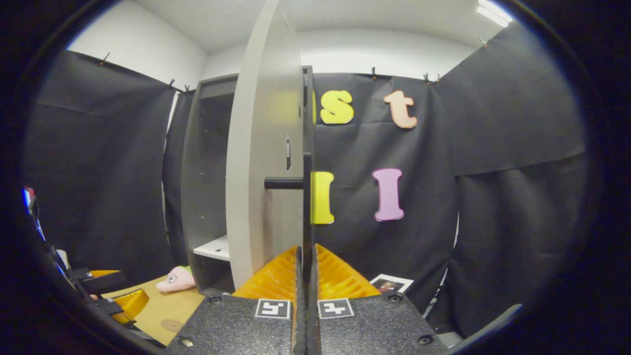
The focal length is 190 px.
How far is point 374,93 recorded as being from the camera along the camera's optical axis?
0.901 meters

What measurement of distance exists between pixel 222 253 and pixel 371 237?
618mm

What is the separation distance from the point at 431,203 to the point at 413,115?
1.648 feet

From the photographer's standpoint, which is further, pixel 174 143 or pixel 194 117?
pixel 174 143

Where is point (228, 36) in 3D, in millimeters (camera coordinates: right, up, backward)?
(-964, 1830, -1425)

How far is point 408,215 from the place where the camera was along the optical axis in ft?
2.571

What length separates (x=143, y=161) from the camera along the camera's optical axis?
71.8cm

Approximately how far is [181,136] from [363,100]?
1.051m

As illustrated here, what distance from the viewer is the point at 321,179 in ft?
2.751

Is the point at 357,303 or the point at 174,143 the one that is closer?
the point at 357,303

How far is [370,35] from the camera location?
1.254 metres

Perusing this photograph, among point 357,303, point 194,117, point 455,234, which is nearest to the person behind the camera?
point 357,303

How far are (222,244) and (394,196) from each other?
0.717m

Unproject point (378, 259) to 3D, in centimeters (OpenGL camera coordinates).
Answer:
(29.6, -43.2, -77.9)

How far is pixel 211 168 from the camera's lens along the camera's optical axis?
551mm

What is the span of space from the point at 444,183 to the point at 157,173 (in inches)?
60.02

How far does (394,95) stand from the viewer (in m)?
0.870

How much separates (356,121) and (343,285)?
90.3 centimetres

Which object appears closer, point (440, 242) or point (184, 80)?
point (440, 242)

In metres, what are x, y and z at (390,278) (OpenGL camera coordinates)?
(0.312, -0.464, -0.632)

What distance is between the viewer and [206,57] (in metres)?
1.582

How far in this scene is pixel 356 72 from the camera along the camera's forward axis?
938 millimetres

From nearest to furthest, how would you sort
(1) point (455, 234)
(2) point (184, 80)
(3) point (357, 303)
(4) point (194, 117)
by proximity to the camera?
(3) point (357, 303), (4) point (194, 117), (1) point (455, 234), (2) point (184, 80)
